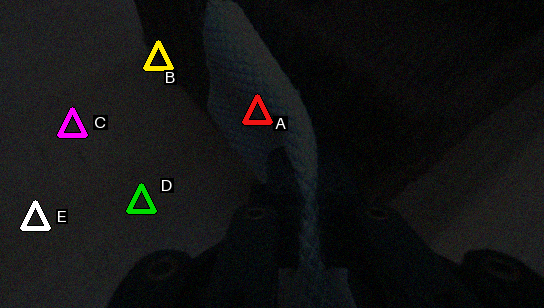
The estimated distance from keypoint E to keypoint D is 6 centimeters.
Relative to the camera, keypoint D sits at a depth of 18 centimeters.
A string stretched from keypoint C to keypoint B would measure 9 centimeters.
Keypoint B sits 26 centimeters from the camera.
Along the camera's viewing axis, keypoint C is 22 centimeters out.
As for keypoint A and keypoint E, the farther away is keypoint E.
